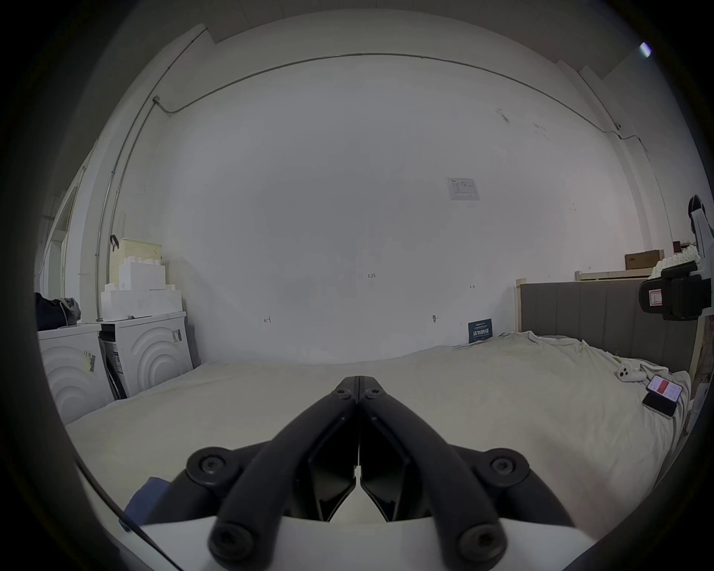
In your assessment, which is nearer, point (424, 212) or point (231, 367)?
point (231, 367)

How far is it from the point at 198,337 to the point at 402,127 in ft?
6.784

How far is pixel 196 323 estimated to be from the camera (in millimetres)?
1194

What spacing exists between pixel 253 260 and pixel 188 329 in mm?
761

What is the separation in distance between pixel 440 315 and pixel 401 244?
0.472 m

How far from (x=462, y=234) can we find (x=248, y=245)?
4.355 feet

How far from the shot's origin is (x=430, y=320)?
1168mm

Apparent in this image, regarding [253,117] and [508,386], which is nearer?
[508,386]

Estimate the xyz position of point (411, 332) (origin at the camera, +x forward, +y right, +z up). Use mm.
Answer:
(1167, 307, -270)

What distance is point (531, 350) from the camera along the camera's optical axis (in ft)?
2.386

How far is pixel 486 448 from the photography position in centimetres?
32.1

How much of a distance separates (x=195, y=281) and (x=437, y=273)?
1.605 meters

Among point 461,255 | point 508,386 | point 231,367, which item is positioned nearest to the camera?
point 508,386

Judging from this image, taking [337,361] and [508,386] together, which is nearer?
[508,386]

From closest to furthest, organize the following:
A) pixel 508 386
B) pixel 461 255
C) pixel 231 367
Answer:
pixel 508 386 → pixel 231 367 → pixel 461 255

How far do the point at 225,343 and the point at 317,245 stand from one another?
884 millimetres

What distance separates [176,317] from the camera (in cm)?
100.4

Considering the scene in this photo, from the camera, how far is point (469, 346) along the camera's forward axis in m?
1.050

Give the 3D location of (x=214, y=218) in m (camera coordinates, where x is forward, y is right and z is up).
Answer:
(1.201, -1.000, 0.474)

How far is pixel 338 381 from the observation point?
84.1 cm

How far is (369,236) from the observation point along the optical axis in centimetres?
118.2

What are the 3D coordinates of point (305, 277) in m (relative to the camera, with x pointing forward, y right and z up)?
(1.183, -0.300, 0.051)

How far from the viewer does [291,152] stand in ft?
3.913
